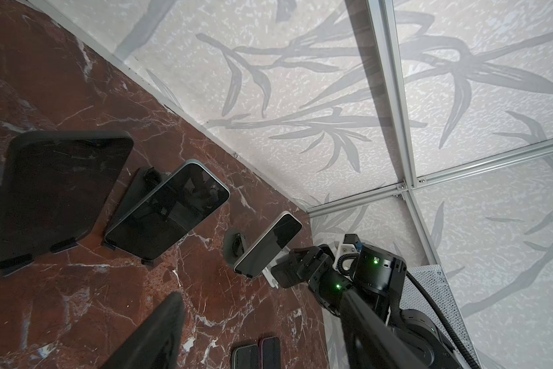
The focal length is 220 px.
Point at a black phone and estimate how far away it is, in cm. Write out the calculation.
Position in the image: (188, 197)
Edge pixels: (124, 250), (214, 174)
Apparent size = sqrt((214 - 124)^2 + (250 - 174)^2) = 118 px
Real size ≈ 14.7 cm
Depth = focal length * real size / apparent size = 220 * 14.7 / 118 = 27.4 cm
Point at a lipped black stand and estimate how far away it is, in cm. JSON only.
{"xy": [146, 180], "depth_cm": 34.4}
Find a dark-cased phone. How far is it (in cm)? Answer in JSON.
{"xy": [245, 361], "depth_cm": 40.0}
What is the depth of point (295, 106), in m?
0.508
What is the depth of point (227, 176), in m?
0.532
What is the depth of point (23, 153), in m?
0.126
